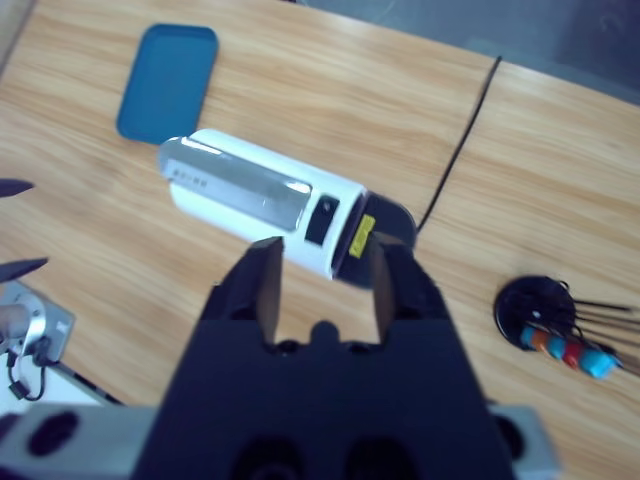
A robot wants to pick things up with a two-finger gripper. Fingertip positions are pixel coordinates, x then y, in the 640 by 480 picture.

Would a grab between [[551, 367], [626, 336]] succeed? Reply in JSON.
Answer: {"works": true}

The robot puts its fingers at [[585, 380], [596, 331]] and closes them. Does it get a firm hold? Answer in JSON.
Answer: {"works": true}

